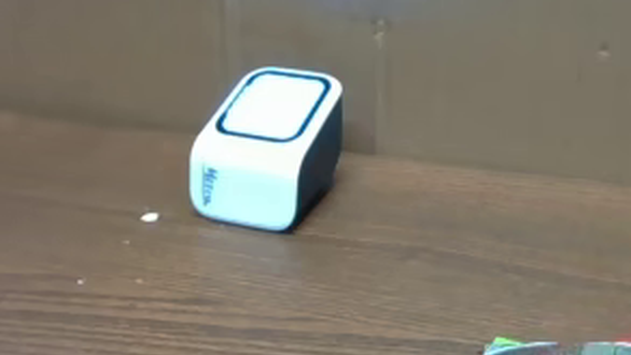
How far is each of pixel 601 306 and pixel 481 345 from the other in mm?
91

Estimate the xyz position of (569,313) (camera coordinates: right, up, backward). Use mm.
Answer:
(159, -85, -420)

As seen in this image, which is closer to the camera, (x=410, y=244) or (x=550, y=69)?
(x=410, y=244)

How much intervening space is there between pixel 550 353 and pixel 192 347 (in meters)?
0.200

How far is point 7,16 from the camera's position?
755 millimetres

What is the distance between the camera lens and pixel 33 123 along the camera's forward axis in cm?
74.8

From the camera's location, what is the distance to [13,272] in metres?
0.489

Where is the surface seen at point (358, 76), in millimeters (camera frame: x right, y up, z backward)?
(41, 92, -632)

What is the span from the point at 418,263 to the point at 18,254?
277mm

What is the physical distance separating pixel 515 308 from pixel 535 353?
103mm

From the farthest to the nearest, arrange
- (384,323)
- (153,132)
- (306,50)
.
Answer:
(153,132), (306,50), (384,323)

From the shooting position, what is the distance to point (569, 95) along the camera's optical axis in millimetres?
567

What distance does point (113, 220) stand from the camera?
1.808 ft

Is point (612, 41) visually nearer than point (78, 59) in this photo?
Yes

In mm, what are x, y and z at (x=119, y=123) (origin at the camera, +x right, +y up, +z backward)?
(-199, 56, -750)

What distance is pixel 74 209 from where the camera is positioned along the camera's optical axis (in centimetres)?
56.8

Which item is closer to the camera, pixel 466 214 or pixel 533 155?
pixel 466 214

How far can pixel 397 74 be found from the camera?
0.618 metres

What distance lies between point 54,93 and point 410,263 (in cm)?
46.9

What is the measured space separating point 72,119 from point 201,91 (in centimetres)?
16.0

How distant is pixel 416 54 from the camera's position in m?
0.604

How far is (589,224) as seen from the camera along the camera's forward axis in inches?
20.38

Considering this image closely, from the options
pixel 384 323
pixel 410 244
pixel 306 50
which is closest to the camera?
pixel 384 323
